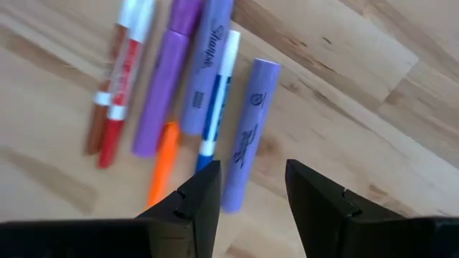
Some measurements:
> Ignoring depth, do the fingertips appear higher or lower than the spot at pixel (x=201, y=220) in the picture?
higher
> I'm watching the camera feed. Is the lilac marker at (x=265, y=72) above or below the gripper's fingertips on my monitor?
above
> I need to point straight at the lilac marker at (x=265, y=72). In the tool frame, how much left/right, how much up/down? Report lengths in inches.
right by 0.4, up by 1.5
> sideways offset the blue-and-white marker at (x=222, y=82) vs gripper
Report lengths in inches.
left by 0.7
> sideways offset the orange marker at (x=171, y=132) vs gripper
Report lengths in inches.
left by 2.3
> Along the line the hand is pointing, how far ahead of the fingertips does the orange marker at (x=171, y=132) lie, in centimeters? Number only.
6.9
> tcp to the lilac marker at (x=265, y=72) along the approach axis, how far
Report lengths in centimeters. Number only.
5.8
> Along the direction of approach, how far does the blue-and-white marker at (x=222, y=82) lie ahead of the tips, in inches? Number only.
2.5
